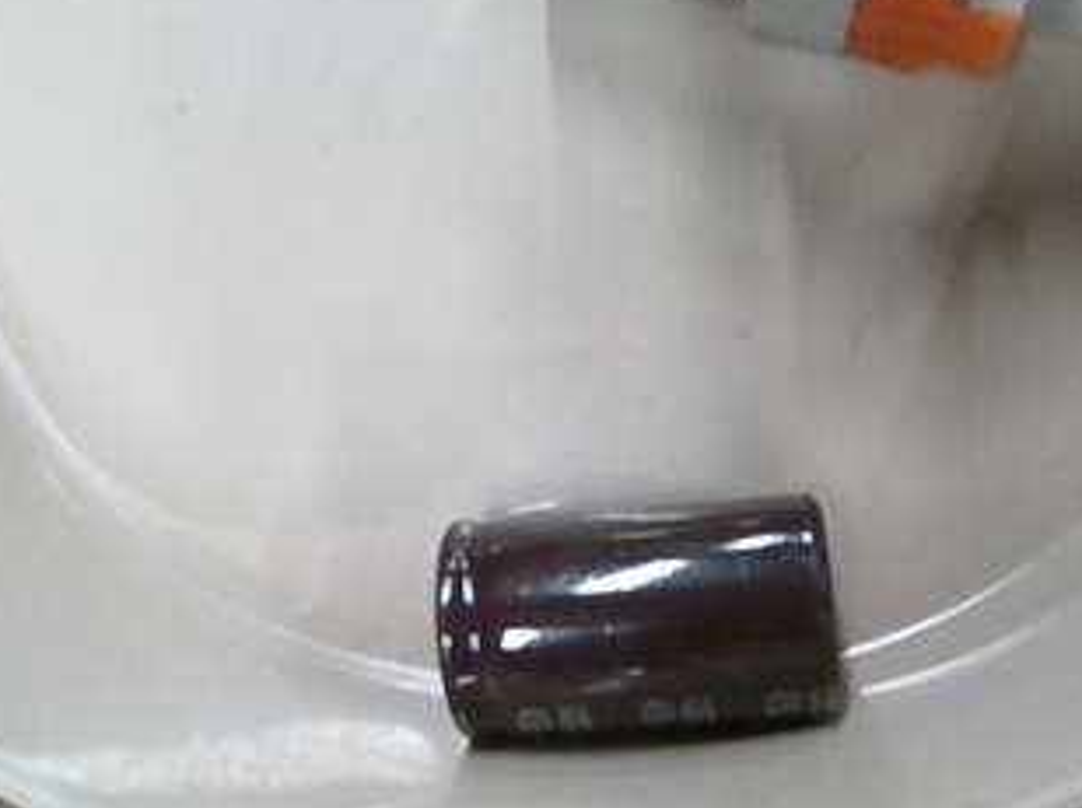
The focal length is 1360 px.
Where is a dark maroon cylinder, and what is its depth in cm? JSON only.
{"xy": [674, 620], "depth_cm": 18.0}
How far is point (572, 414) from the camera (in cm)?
19.1
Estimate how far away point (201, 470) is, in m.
0.192
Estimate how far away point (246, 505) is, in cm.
19.2
